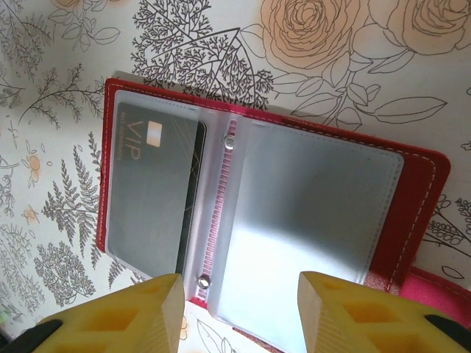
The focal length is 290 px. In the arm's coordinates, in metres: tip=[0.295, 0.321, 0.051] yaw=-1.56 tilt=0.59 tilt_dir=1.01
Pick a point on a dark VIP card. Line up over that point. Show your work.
Dark VIP card: pixel (157, 152)
Spot straight below the gripper: (274, 254)
Error right in the picture ≈ -0.057 m
Error up in the picture ≈ 0.043 m
Picture right, in the arm's axes = (cos(yaw), sin(yaw)) = (cos(-1.56), sin(-1.56)) = (0.011, -1.000)
Picture up, in the arm's axes = (-sin(yaw), cos(yaw)) = (1.000, 0.011)
Move = error right * picture right + error up * picture up = -0.057 * (0.011, -1.000) + 0.043 * (1.000, 0.011) = (0.042, 0.057) m
New position = tip + move = (0.295, 0.321) + (0.042, 0.057) = (0.337, 0.378) m
Distance to move = sqrt(0.042^2 + 0.057^2) = 0.071 m
Lined up already (within 0.02 m)? 0.071 >= 0.02, so no
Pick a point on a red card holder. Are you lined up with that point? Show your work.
Red card holder: pixel (424, 167)
Spot straight below the gripper: (274, 254)
Error right in the picture ≈ 0.050 m
Error up in the picture ≈ 0.038 m
Picture right, in the arm's axes = (cos(yaw), sin(yaw)) = (cos(-1.56), sin(-1.56)) = (0.011, -1.000)
Picture up, in the arm's axes = (-sin(yaw), cos(yaw)) = (1.000, 0.011)
Move = error right * picture right + error up * picture up = 0.050 * (0.011, -1.000) + 0.038 * (1.000, 0.011) = (0.039, -0.050) m
New position = tip + move = (0.295, 0.321) + (0.039, -0.050) = (0.334, 0.271) m
Distance to move = sqrt(0.039^2 + (-0.050)^2) = 0.063 m
Lined up (within 0.02 m)? 0.063 >= 0.02, so no
